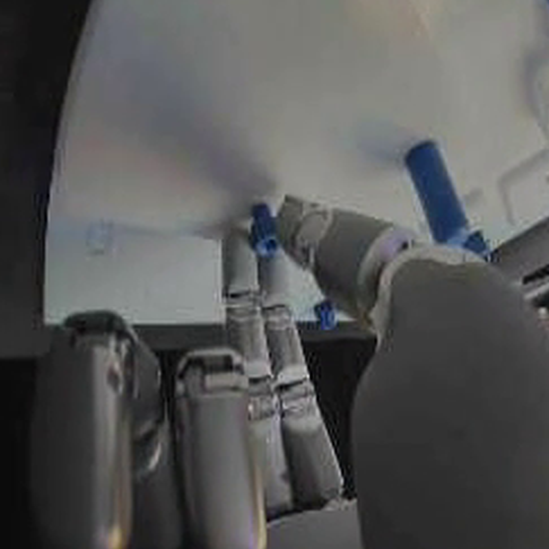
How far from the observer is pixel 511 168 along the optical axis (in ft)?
0.518

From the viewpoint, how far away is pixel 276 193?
0.140 metres

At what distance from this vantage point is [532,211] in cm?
21.9

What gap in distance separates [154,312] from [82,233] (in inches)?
3.74

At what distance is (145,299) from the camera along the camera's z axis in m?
0.191

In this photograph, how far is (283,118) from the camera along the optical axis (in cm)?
10.9

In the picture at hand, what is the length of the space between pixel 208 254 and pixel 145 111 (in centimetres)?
8.4

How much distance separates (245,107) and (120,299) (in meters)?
0.127

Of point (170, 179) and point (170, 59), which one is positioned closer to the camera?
point (170, 59)

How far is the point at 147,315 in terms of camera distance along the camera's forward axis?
211mm

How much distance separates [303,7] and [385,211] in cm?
12.2

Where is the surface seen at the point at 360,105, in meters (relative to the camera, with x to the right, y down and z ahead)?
(0.031, -0.054, 0.110)

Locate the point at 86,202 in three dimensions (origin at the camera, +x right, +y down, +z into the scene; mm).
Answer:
(-74, -24, 110)

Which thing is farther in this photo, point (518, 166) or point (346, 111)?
point (518, 166)

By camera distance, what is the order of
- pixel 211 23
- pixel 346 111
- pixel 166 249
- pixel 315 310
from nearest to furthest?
pixel 211 23 < pixel 346 111 < pixel 166 249 < pixel 315 310

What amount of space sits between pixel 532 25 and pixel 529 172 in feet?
0.369

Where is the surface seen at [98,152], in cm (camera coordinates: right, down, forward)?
(-6.0, -3.4, 9.5)

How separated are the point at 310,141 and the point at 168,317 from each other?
6.11 inches

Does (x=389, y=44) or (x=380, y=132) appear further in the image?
(x=380, y=132)

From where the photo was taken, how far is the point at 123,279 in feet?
0.533

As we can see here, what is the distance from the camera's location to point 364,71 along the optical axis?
0.318ft

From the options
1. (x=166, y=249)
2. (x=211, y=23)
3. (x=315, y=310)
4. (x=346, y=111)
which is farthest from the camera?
(x=315, y=310)

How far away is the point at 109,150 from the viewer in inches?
3.77
